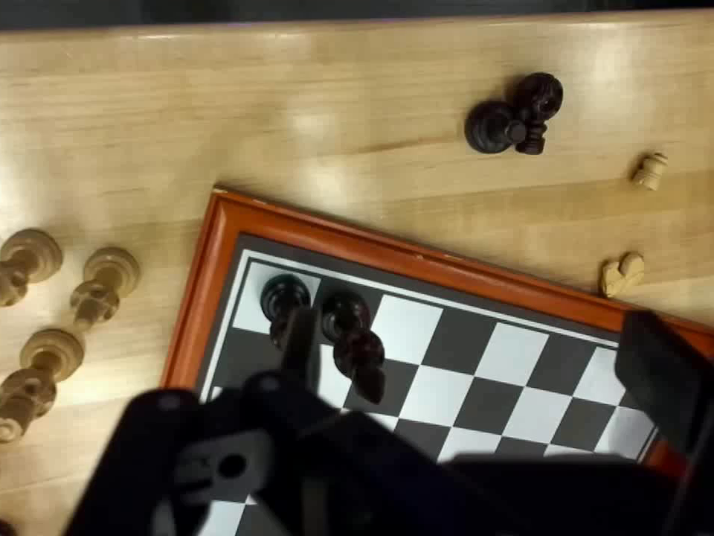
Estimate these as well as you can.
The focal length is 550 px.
**Compute the depth of the chessboard at column 356, row 249 in camera coordinates. (Unit: inches) Round it. Tell me briefly.**
Approximately 12 inches.

**Is the point at column 166, row 416 or the point at column 7, row 487 the nearer one? Tell me briefly.**
The point at column 166, row 416 sits closer.

**quick check: the point at column 639, row 327 or the point at column 594, row 222 closer to cam? Tell me briefly.**
The point at column 639, row 327 is closer to the camera.

**Range to the point at column 564, row 359, in inches? Round it. Tell me briefly.**
Depth: 14 inches.

**how far the chessboard at column 356, row 249 from the point at column 7, row 487
(Unit: inches) Round it. Tell me briefly.**
It comes to 10 inches.

**What's the camera depth reading for the point at column 540, row 422, in inches? Round it. Tell me briefly.**
It's roughly 15 inches from the lens.

**camera to the point at column 471, row 224 distance pls
(Unit: inches) Round it. Tell me briefly.**
Close to 13 inches.

